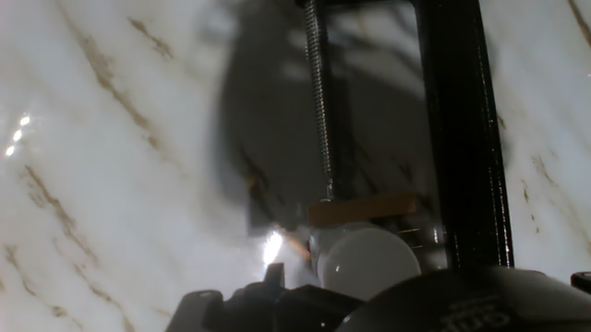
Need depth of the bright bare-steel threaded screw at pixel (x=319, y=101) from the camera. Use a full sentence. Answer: The camera's distance to the bright bare-steel threaded screw at pixel (x=319, y=101) comes out to 29.7 cm.
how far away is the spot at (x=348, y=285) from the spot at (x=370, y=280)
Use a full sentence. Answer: Going straight from the spot at (x=370, y=280) to the spot at (x=348, y=285) covers 1.1 cm.
